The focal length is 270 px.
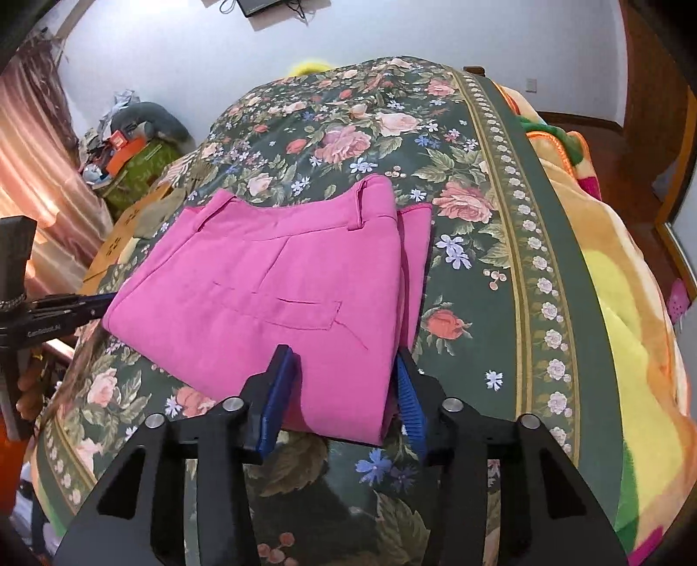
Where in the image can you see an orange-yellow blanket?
(618, 313)

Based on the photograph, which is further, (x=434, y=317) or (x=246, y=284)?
(x=246, y=284)

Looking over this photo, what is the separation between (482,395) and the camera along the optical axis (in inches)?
4.32

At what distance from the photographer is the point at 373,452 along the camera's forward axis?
99 mm

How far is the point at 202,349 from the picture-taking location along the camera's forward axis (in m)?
0.137

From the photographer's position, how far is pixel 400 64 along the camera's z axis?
38.8 centimetres

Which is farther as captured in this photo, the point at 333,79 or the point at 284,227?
the point at 333,79

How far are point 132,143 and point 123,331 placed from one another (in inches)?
65.41

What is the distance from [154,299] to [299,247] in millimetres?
121

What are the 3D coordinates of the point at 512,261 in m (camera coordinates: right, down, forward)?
(0.110, -0.018, 0.148)

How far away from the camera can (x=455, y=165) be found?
217 millimetres

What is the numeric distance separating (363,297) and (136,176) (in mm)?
1663

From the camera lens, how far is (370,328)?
0.119 meters

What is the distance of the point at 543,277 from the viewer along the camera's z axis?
0.443ft

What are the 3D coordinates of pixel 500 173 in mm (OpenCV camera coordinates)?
(145, -104, 197)

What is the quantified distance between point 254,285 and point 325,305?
0.172 ft

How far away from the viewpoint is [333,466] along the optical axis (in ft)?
0.318

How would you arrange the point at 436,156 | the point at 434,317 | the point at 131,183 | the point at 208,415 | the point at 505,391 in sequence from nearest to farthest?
the point at 208,415 < the point at 505,391 < the point at 434,317 < the point at 436,156 < the point at 131,183
